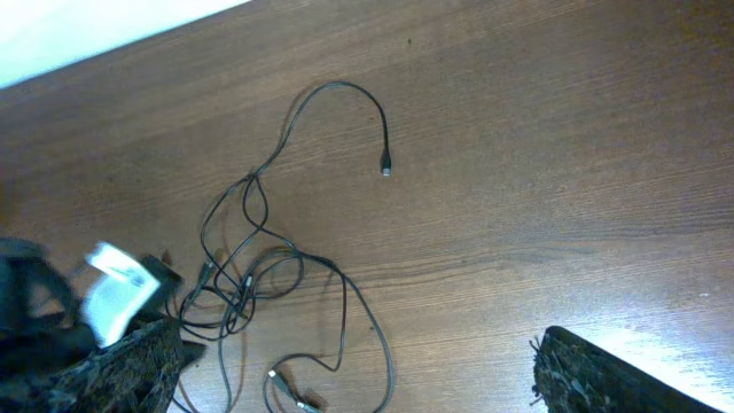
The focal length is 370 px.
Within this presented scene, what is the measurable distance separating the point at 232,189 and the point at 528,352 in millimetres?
419

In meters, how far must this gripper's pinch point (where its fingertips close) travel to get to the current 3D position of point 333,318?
0.39

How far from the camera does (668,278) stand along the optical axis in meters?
0.40

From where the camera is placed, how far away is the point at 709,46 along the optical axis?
0.40 meters

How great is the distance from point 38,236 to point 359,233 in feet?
1.66

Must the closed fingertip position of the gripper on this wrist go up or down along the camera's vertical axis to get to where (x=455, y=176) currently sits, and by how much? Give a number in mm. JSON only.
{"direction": "up", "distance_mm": 70}

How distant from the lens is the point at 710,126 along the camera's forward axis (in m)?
0.40

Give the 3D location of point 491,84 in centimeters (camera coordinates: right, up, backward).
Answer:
(15.4, 14.5, -44.5)

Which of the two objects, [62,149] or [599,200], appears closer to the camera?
[599,200]

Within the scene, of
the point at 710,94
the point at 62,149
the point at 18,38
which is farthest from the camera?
the point at 62,149

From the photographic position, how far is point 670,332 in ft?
1.28

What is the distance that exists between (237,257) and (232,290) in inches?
1.77

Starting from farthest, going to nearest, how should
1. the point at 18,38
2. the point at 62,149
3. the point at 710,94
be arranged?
the point at 62,149, the point at 18,38, the point at 710,94

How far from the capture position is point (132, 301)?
12.19 inches

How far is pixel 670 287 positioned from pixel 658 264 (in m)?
0.03

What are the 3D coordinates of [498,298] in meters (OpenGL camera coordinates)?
(0.155, -0.108, -0.428)

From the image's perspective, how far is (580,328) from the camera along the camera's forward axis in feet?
1.34

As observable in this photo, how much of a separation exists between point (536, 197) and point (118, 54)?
626 millimetres

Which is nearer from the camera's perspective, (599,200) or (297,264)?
(599,200)

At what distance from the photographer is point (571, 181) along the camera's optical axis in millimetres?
420

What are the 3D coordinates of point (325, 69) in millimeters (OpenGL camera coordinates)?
(-51, 179, -490)

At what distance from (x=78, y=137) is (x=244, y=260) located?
13.34 inches

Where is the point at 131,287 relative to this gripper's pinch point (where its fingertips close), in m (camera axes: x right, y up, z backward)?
(-0.198, -0.035, -0.220)

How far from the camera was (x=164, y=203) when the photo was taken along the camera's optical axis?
0.53m

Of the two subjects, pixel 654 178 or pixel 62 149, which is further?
pixel 62 149

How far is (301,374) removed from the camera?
18.52 inches

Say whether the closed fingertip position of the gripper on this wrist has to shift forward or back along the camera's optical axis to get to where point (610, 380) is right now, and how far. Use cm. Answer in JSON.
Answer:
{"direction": "back", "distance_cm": 2.6}
